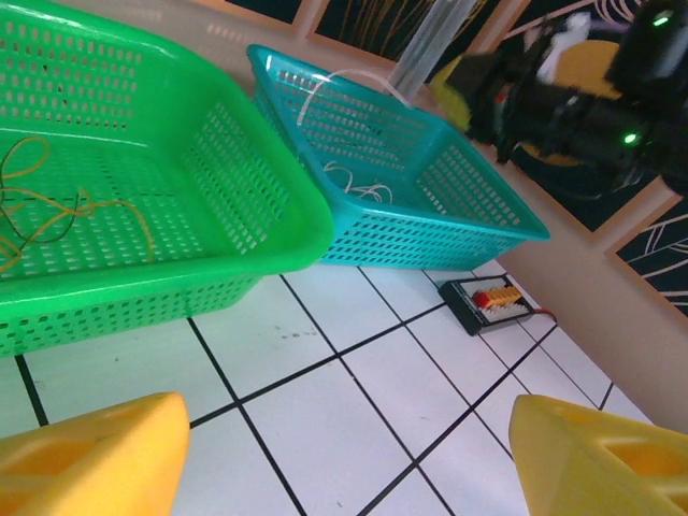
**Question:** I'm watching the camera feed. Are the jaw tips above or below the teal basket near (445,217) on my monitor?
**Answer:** below

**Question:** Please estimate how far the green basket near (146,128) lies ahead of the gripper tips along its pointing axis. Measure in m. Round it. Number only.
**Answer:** 0.33

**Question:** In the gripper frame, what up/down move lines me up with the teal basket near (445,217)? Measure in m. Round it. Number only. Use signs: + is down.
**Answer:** 0.07

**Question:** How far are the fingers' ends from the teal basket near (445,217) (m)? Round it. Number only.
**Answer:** 0.32

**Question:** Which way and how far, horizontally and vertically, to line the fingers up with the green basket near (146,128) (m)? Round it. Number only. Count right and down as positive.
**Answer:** (-0.18, -0.01)

